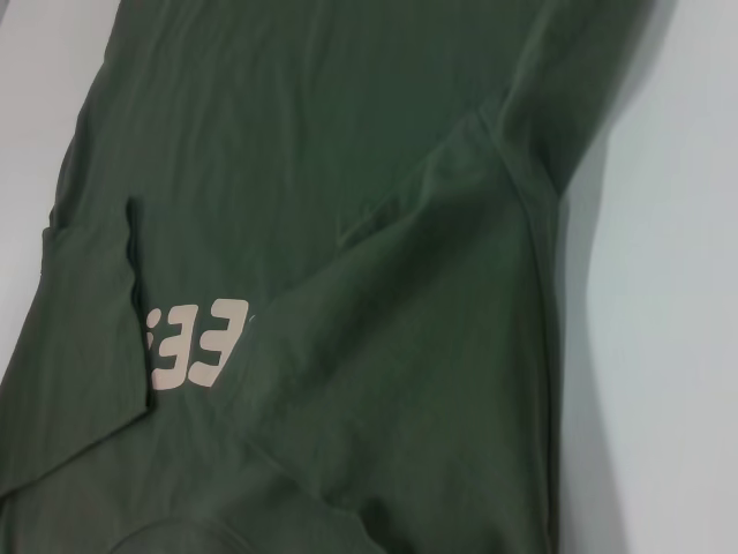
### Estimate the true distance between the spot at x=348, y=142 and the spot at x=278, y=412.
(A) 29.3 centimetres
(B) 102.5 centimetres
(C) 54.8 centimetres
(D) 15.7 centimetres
D

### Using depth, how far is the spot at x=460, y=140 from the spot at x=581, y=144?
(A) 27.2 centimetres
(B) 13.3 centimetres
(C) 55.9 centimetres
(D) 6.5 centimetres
D

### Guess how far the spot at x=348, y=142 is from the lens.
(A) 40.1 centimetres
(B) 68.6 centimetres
A

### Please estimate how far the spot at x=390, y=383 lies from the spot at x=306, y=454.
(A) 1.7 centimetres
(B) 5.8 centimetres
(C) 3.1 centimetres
B

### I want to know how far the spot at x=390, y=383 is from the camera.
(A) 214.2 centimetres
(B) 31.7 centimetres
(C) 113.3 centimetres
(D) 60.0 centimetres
B

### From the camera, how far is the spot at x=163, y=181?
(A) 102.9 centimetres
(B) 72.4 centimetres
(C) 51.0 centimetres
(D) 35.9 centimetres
C

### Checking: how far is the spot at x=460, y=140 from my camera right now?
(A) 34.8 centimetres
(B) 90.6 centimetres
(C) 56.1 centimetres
A

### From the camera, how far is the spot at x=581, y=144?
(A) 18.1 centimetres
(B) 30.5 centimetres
B

